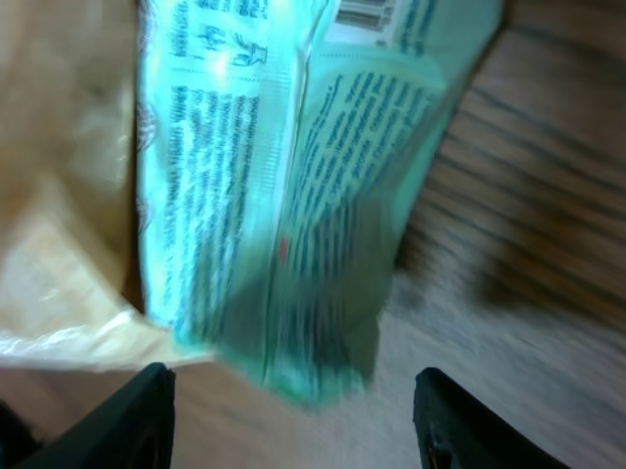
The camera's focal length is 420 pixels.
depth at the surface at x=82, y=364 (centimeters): 13.0
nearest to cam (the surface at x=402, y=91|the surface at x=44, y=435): surface at x=402, y=91
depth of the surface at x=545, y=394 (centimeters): 10.8
